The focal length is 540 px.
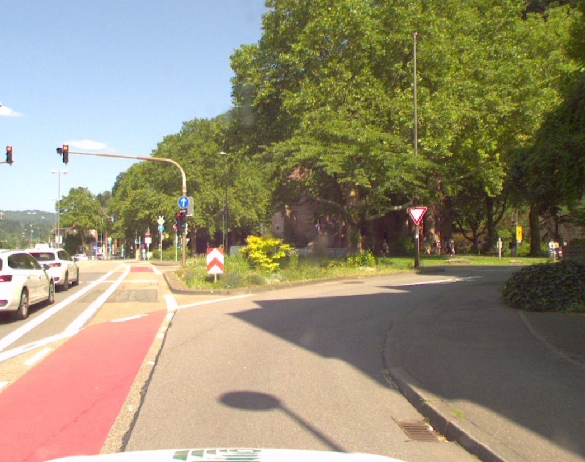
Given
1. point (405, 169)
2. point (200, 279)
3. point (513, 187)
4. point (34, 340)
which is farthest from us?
point (405, 169)

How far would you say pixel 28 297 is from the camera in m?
11.0

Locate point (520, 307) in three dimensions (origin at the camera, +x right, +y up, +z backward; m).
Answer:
(4.27, -1.47, -11.25)

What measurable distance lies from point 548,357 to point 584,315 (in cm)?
365

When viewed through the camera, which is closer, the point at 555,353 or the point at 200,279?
the point at 555,353

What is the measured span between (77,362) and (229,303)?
22.3 feet

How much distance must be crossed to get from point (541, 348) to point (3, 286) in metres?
9.05

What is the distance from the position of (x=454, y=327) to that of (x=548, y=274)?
9.53ft

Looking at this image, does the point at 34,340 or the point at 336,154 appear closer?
the point at 34,340

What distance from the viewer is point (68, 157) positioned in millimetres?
24569

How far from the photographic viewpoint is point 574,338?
825 centimetres

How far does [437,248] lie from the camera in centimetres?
6010

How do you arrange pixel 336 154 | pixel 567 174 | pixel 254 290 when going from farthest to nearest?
pixel 336 154, pixel 254 290, pixel 567 174

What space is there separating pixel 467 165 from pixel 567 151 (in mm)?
29338

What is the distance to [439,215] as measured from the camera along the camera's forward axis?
68.7 m

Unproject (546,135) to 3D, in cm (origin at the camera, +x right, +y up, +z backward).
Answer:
(617, 235, -1479)

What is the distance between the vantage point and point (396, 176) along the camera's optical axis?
25.6 m

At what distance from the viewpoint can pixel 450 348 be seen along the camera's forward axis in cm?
748

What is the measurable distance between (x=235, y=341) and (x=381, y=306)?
17.1ft

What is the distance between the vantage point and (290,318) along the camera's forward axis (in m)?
10.8

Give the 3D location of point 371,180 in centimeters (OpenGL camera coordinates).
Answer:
(296, 197, -2250)

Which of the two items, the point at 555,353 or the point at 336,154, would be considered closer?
the point at 555,353

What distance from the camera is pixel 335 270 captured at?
72.8 feet
